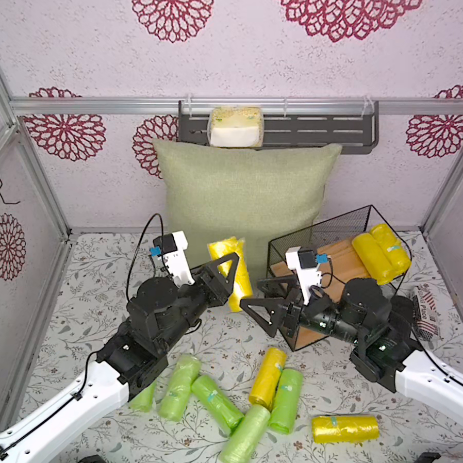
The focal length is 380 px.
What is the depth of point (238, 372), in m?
0.932
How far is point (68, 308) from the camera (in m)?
1.055
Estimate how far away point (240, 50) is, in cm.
86.2
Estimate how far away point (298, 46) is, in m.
0.861
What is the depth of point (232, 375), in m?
0.931
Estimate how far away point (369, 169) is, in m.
1.117
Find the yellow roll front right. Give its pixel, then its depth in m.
(331, 429), 0.809 m
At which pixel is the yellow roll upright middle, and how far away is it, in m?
(271, 362), 0.909 m
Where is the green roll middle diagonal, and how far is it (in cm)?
(212, 398), 84.4 cm
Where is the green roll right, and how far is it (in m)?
(287, 391), 0.863 m
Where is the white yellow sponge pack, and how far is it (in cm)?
(229, 127), 92.1 cm
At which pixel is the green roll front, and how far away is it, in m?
(242, 446), 0.795 m
